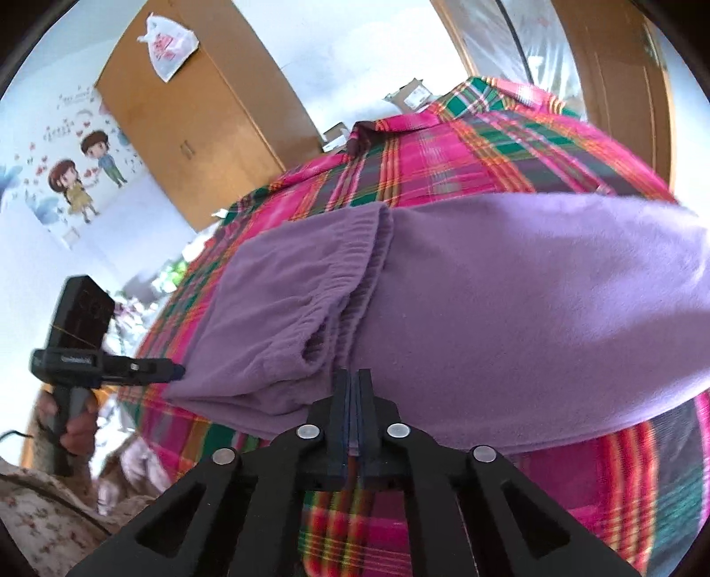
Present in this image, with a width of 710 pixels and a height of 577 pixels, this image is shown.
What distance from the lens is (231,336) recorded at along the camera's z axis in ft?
0.66

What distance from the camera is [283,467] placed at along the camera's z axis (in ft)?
0.20

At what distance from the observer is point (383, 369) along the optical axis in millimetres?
134

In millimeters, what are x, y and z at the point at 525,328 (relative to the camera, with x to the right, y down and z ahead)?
(80, 11, 110)

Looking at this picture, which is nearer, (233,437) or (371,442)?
(371,442)

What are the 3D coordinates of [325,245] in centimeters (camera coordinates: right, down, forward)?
(-2.2, -4.6, 20.5)

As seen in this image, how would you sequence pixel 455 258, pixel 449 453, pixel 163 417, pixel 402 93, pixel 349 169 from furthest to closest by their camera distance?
pixel 402 93
pixel 349 169
pixel 163 417
pixel 455 258
pixel 449 453

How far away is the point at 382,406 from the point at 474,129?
1.456 ft

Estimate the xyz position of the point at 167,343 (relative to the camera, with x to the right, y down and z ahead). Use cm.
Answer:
(-26.9, 5.5, 32.7)

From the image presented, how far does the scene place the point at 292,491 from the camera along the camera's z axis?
5.3 centimetres

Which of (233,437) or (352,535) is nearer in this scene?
(352,535)

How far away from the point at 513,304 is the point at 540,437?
66 millimetres

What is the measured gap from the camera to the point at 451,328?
0.13 metres

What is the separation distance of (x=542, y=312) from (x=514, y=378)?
0.04 metres

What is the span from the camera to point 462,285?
14.2 centimetres

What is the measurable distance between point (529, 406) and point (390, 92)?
5.334ft

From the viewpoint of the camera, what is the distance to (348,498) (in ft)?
0.34

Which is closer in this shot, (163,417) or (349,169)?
(163,417)

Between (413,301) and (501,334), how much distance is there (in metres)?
0.05

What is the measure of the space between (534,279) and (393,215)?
12.3 cm

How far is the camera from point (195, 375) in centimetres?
19.4

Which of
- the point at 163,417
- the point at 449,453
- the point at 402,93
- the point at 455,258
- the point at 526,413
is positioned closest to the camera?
the point at 449,453

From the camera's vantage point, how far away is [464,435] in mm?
96
